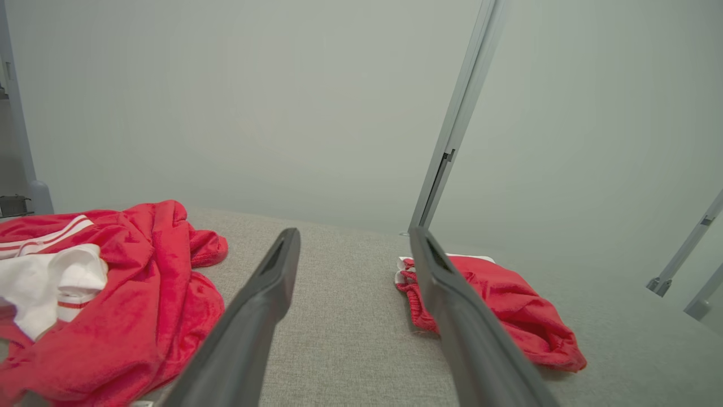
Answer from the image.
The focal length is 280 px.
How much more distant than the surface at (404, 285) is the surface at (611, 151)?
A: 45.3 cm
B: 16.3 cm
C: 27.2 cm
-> A
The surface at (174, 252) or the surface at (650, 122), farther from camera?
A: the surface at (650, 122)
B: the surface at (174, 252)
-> A
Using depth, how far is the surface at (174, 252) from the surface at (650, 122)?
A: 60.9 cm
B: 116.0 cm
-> B
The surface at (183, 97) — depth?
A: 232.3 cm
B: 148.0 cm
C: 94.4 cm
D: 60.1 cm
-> D
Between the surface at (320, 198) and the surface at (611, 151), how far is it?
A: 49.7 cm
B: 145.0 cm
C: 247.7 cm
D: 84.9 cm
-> D
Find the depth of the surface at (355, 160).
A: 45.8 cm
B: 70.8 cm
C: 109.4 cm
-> B
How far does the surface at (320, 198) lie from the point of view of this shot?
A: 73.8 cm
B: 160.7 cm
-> A
